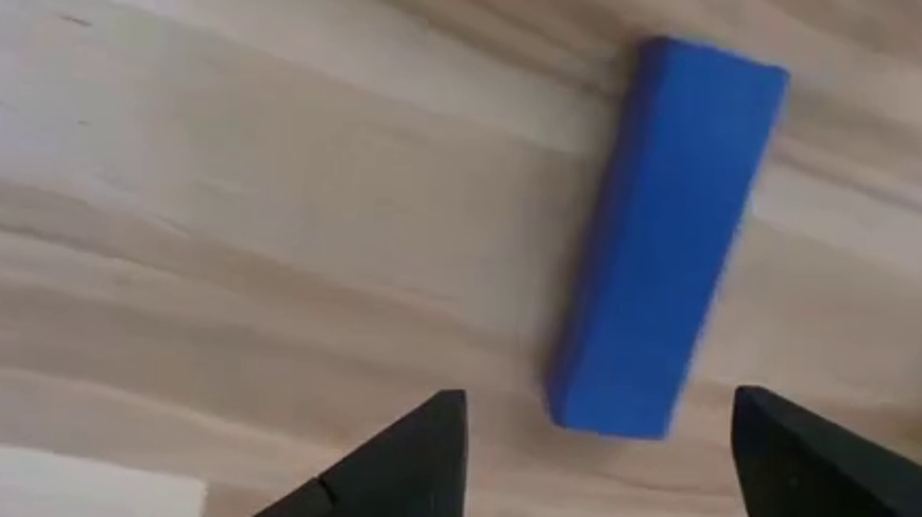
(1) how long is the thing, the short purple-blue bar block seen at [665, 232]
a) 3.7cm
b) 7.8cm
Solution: b
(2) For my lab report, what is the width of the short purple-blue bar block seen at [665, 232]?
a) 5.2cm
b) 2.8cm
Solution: b
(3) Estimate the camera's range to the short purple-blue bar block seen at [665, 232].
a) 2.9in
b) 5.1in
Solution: b
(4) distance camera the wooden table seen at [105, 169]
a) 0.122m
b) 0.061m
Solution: a
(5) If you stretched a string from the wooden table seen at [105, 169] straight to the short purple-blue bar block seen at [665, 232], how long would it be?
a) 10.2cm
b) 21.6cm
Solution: a
